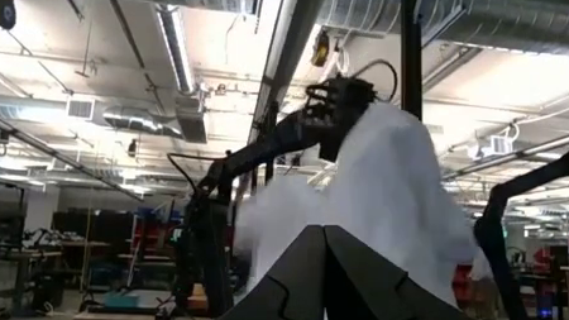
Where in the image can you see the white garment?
(395, 190)

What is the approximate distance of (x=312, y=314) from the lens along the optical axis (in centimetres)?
6.0

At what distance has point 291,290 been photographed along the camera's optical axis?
0.068m

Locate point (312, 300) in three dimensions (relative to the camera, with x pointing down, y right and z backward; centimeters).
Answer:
(2.2, 0.5, -6.5)

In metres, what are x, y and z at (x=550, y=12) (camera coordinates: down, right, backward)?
(-0.750, 1.350, -2.065)

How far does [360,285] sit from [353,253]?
1.4 centimetres

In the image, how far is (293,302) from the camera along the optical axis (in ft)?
0.208

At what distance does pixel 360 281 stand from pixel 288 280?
0.50 inches

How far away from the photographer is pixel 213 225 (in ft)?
2.565

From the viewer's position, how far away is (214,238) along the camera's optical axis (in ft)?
2.547

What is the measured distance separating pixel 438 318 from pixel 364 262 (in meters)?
0.022

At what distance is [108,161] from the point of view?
16.696 ft

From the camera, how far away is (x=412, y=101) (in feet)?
2.697

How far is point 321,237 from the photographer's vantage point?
0.094 m
